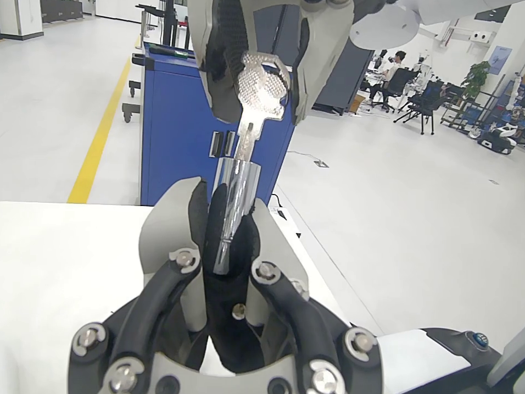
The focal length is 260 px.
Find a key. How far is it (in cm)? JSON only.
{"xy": [260, 90], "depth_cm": 10.9}
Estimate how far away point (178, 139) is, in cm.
101.7
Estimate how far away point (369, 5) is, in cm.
11.1
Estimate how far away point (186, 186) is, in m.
0.111
